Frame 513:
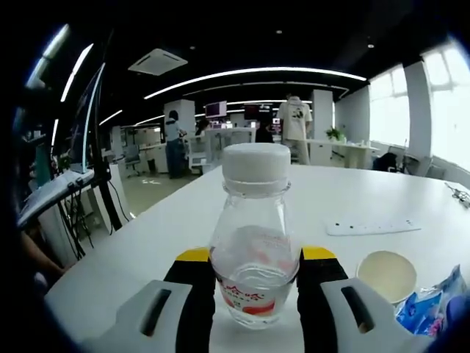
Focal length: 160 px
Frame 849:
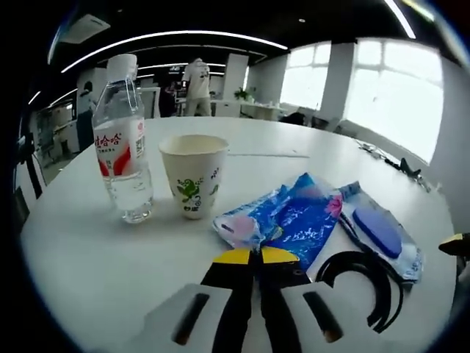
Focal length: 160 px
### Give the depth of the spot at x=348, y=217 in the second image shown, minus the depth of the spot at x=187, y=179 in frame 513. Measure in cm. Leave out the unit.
-293

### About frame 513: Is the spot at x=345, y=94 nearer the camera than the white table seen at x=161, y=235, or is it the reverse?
white table seen at x=161, y=235

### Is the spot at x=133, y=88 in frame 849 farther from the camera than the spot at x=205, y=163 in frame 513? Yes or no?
no

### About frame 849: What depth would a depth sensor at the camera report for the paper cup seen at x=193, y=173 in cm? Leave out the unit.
14

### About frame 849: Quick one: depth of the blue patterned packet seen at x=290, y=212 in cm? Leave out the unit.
16

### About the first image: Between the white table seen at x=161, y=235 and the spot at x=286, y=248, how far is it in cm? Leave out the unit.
28

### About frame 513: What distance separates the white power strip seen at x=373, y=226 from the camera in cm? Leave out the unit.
26

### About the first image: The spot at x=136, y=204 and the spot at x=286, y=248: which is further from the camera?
spot at x=136, y=204

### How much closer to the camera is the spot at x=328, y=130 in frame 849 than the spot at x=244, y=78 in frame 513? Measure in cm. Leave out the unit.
270

